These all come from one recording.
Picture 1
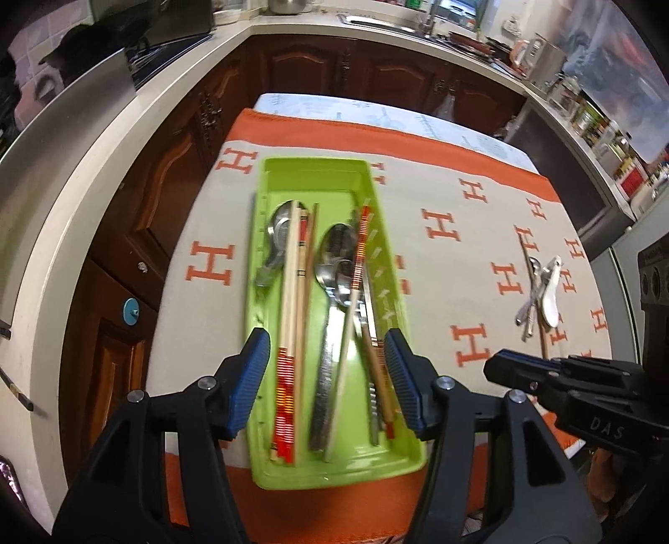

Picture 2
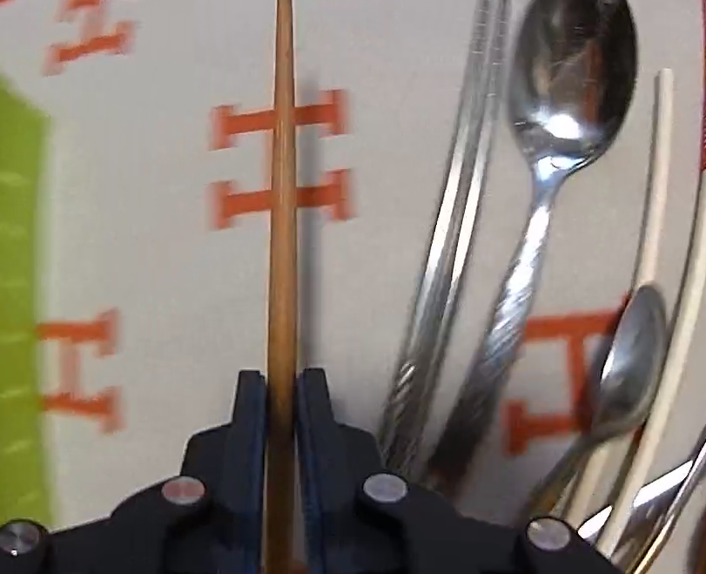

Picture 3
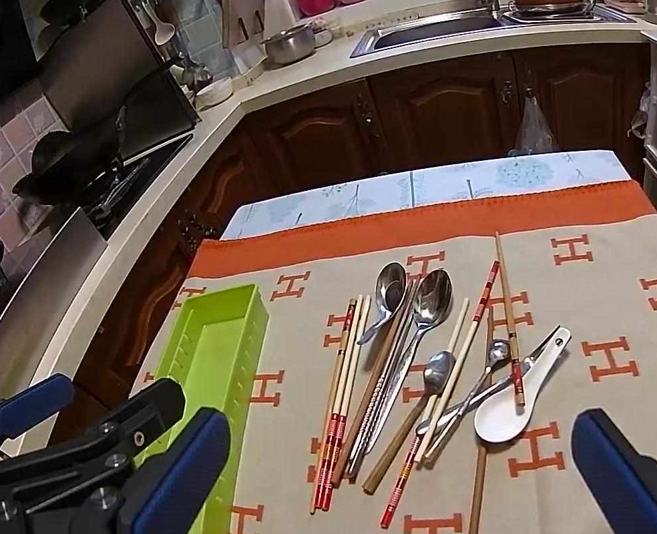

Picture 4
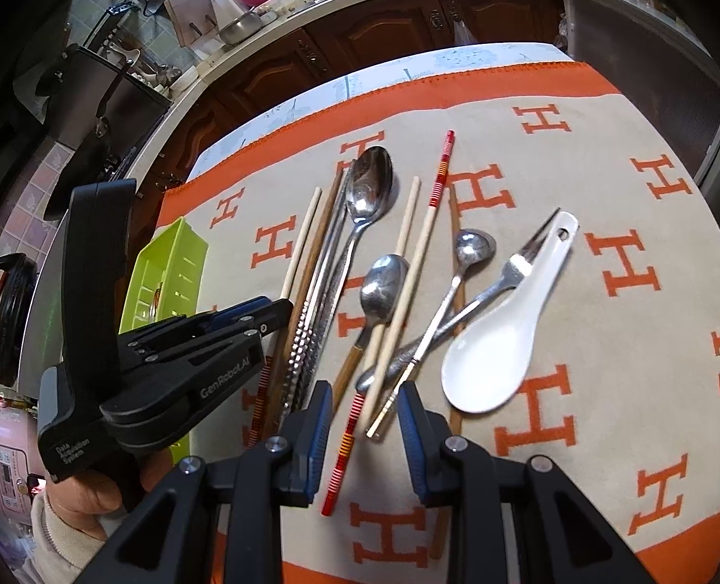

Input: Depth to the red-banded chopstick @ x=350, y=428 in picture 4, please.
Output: 0.154 meters
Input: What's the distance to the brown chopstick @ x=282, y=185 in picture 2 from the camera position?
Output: 0.139 meters
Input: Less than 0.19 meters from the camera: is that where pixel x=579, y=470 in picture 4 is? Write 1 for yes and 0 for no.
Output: 1
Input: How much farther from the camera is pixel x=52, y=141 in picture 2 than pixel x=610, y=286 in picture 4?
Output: 0.070 meters
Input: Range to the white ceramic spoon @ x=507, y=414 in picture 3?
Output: 0.296 meters
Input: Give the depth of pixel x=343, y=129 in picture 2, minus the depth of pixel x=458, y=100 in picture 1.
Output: -0.607 meters
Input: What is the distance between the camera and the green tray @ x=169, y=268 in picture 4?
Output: 0.238 meters
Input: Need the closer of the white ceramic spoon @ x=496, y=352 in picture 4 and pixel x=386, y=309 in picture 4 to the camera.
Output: the white ceramic spoon @ x=496, y=352 in picture 4
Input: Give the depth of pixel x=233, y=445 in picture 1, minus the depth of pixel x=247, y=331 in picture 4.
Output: 0.030 meters
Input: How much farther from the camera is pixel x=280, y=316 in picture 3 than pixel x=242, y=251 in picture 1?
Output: 0.251 meters
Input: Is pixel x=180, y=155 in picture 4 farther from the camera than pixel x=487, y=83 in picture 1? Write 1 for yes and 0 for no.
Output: 0
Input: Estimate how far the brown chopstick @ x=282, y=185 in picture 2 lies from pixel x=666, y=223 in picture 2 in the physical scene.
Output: 0.116 meters
